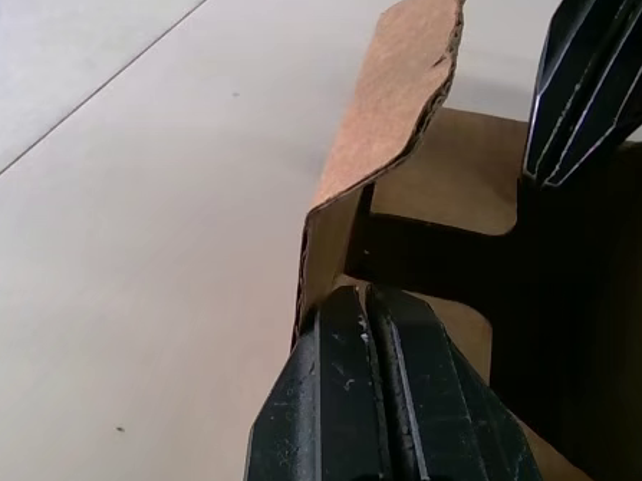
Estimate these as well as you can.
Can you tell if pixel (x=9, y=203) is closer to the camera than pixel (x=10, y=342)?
No

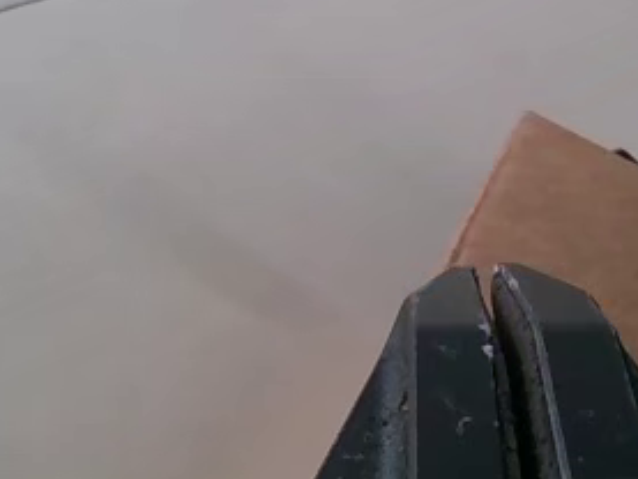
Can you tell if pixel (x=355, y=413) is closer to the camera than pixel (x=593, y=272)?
Yes

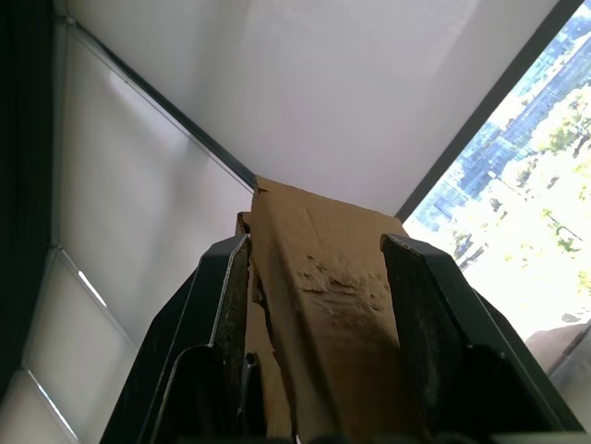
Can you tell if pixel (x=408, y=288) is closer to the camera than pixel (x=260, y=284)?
Yes

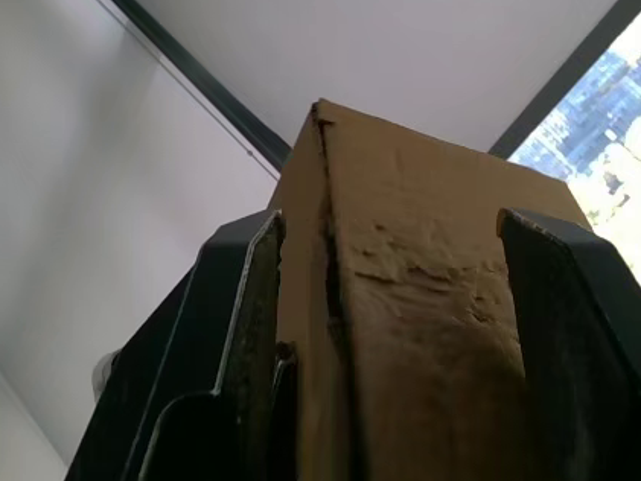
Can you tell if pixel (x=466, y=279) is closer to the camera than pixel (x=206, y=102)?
Yes

